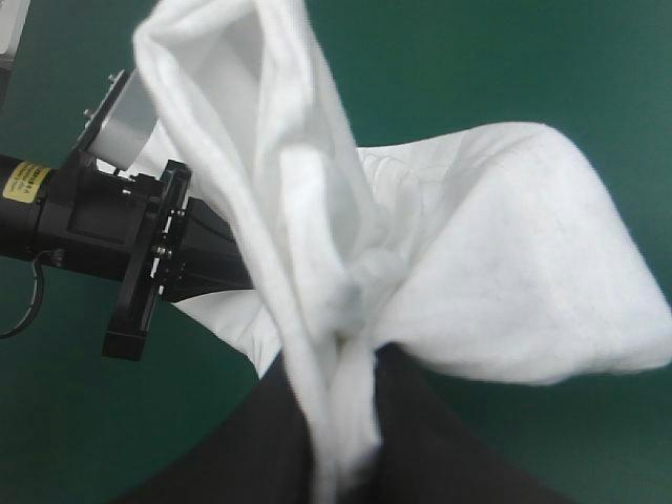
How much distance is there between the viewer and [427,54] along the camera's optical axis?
320mm

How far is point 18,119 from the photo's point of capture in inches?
26.83

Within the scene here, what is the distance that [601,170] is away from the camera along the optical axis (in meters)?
0.25

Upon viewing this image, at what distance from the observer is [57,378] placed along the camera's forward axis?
1.706 ft

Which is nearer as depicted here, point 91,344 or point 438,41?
point 438,41

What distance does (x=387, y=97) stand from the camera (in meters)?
0.33

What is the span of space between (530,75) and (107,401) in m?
0.43

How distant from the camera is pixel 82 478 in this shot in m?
0.47

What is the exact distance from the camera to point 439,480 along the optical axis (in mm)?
64

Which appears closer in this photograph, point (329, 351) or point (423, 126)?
point (329, 351)

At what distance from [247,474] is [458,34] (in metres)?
0.30

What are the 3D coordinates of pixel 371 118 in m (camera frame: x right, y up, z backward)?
(0.023, 0.072, -0.338)

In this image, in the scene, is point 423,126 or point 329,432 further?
point 423,126

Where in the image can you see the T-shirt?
(316, 273)

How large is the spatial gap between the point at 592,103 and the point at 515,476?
236 mm

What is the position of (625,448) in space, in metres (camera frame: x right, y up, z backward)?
(0.126, -0.096, -0.227)

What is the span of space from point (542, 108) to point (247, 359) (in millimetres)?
250

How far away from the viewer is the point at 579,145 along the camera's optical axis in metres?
0.26
